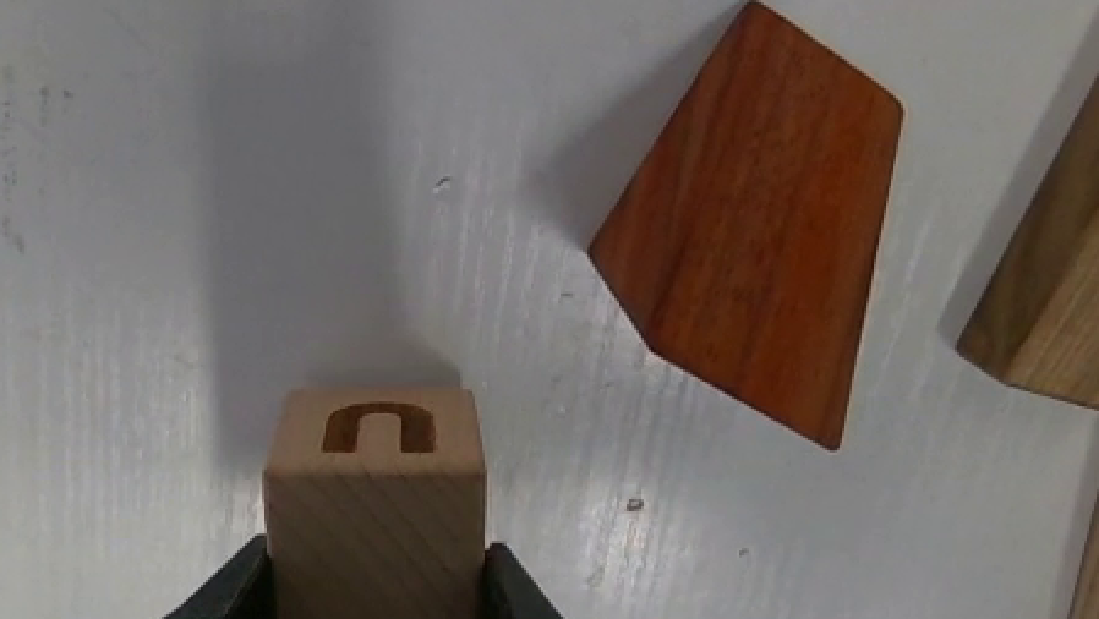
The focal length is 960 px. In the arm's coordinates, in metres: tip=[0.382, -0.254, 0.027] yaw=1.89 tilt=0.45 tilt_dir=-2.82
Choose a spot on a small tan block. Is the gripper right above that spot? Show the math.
Small tan block: pixel (378, 483)
Where the gripper would land: (381, 560)
Offset right in the image ≈ 0.001 m
Offset up in the image ≈ 0.021 m
Image right, in the arm's axes = (cos(yaw), sin(yaw)) = (cos(1.89), sin(1.89)) = (-0.314, 0.949)
Image up, in the arm's axes = (-sin(yaw), cos(yaw)) = (-0.949, -0.314)
Move = offset right × image right + offset up × image up = 0.001 × (-0.314, 0.949) + 0.021 × (-0.949, -0.314) = (-0.020, -0.006) m
Goal = tip + move = (0.382, -0.254) + (-0.020, -0.006) = (0.362, -0.260) m
Distance to move = √((-0.020)² + (-0.006)²) = 0.021 m
Lined up (within 0.02 m)? 0.021 ≥ 0.02, so no
